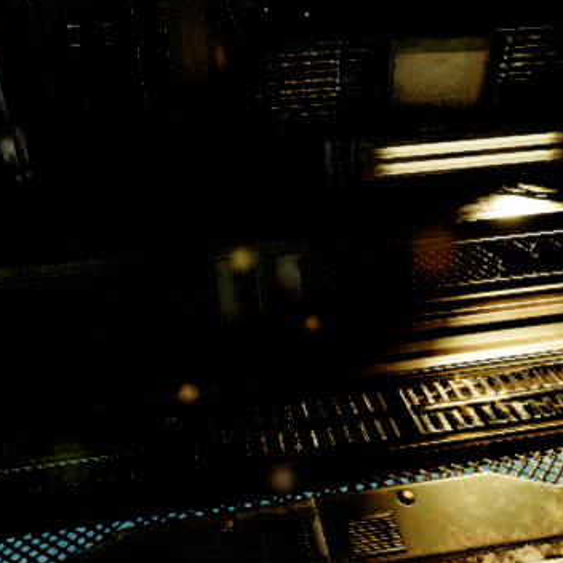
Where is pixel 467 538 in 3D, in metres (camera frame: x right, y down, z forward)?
(0.72, 1.00, 1.88)

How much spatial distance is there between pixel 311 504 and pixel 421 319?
158cm

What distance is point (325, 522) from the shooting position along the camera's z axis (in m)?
1.94

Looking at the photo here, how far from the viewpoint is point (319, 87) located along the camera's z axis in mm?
4692

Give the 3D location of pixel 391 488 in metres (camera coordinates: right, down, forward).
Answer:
(0.46, 0.89, 2.09)

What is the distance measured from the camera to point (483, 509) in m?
2.00

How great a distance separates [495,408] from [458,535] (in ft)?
2.77

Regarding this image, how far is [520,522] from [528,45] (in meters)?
4.37

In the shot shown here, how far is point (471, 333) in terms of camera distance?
10.2 feet

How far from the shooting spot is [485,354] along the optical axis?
294 cm

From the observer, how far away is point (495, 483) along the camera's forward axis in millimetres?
2106

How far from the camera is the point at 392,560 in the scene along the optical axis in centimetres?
180

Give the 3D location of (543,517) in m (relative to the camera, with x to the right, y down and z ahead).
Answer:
(1.04, 0.95, 1.96)

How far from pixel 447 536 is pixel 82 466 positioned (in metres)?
1.62

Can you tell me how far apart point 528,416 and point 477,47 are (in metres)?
2.56

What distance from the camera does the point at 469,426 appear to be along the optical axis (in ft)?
7.97

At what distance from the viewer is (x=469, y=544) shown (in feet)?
6.11
